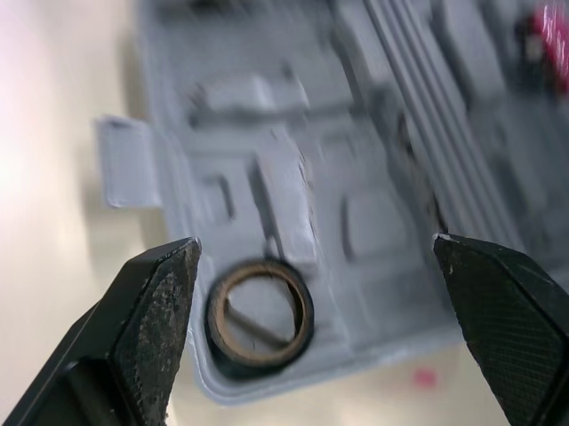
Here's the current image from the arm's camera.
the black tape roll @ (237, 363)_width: 42 millimeters.
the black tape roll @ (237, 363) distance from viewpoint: 128 millimeters.
